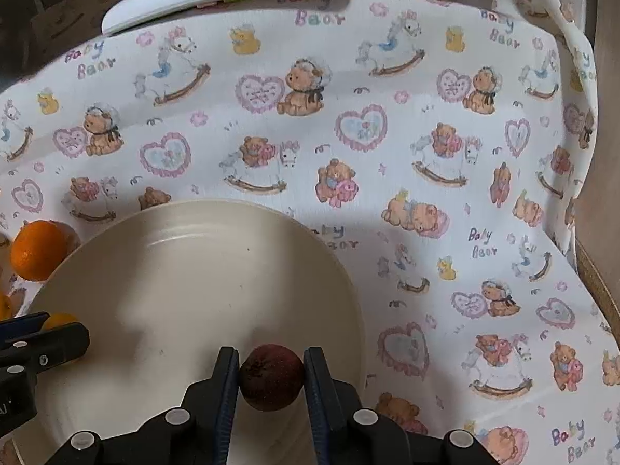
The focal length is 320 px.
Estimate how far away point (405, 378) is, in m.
0.137
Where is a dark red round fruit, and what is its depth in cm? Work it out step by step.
Pixel: (272, 374)
Endpoints: (250, 405), (291, 351)
Apparent span = sqrt((291 - 250)^2 + (405 - 351)^2) = 68 px
True span ≈ 2.5 cm
Distance from the camera = focal length * true span / apparent span = 320 * 2.5 / 68 = 11.8 cm
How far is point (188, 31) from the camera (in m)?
0.134
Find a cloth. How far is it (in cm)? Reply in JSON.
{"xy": [433, 156], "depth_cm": 19.1}
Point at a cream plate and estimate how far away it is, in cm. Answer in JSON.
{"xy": [180, 281], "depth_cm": 18.4}
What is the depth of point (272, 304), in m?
0.166
